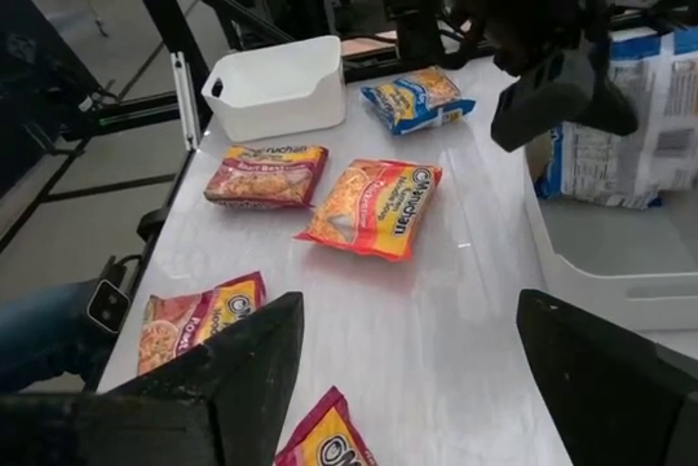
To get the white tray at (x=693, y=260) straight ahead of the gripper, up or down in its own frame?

down

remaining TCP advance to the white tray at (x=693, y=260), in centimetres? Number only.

22.7

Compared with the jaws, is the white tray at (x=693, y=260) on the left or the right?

right

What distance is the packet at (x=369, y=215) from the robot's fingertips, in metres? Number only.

0.316

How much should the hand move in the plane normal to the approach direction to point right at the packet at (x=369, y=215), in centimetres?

left by 1.1, down by 7.4

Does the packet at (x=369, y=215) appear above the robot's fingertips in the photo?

yes

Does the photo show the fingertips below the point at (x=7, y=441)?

no

